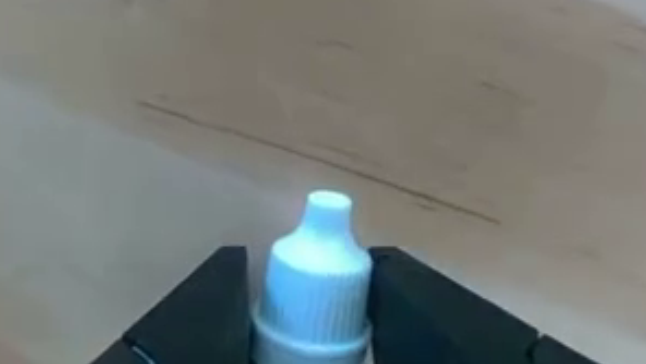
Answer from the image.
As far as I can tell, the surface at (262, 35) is 9.8 cm from the camera.
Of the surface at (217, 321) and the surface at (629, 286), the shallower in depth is the surface at (217, 321).
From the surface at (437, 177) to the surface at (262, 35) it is 3.3 cm.
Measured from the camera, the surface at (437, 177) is 10.6 cm away.
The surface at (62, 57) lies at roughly 9.7 cm from the camera.
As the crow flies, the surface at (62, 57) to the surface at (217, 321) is 4.6 cm.
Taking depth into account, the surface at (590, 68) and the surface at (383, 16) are 3.0 cm apart.
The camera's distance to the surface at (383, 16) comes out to 9.8 cm.
